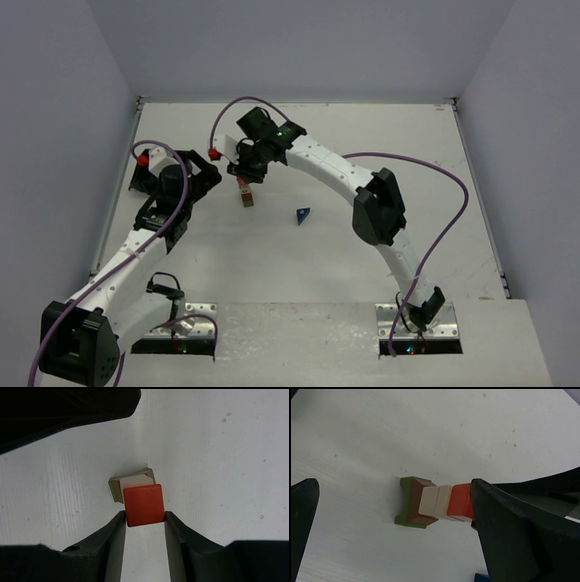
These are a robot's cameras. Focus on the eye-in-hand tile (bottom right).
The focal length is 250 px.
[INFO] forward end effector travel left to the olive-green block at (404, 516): 6.4 cm
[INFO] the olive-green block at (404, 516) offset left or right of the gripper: Right by 0.7 cm
